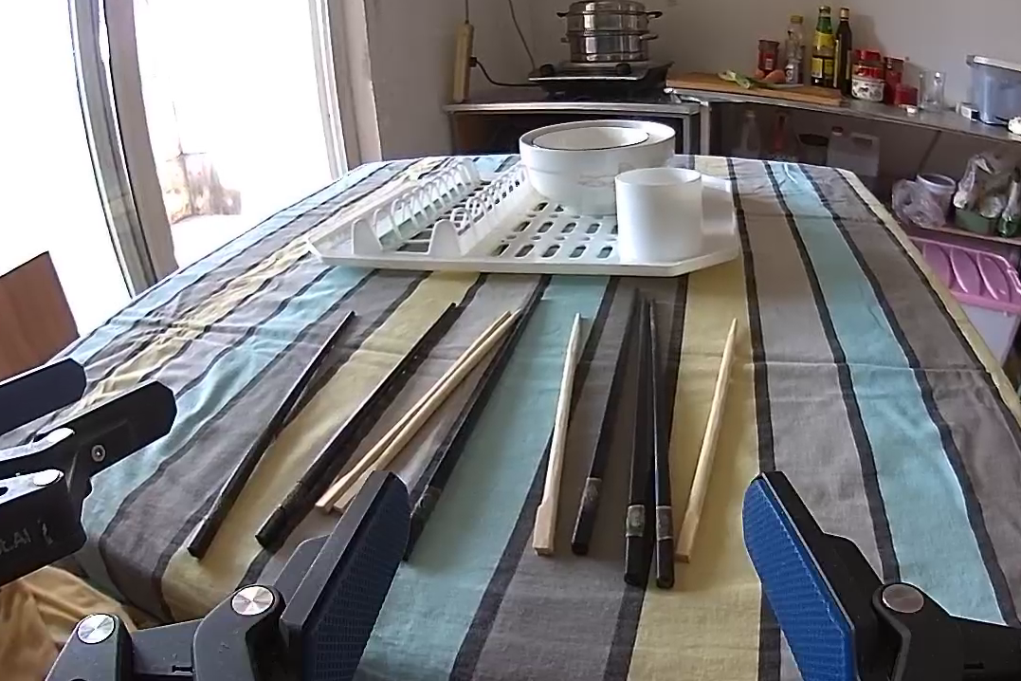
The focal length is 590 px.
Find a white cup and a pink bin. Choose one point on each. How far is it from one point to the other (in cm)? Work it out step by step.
White cup: pixel (657, 199), depth ≈ 41.8 cm
Pink bin: pixel (983, 281), depth ≈ 126.5 cm
Offset in the image plane ≈ 103.1 cm
Depth offset = 126.5 − 41.8 = 84.7 cm
Distance = √(offset in the image plane² + depth offset²) = √(103.1² + 84.7²) = 133.4 cm
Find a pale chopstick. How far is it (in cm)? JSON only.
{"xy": [720, 392], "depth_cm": 30.7}
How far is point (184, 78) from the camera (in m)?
2.522
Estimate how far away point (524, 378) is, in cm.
33.3
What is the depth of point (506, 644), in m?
0.185
